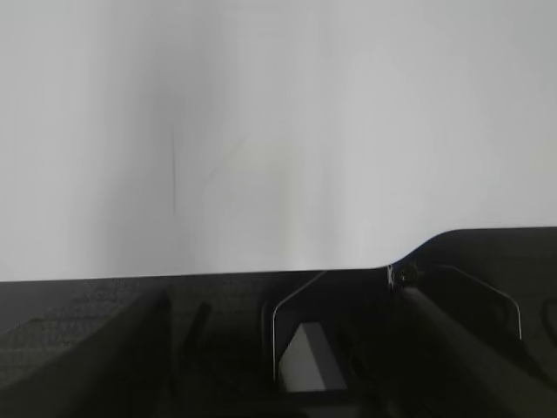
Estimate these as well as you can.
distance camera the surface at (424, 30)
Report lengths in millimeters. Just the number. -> 298
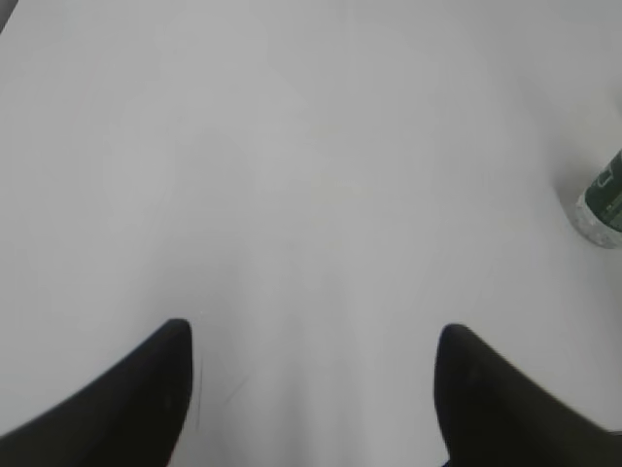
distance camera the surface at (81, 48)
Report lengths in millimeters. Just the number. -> 531
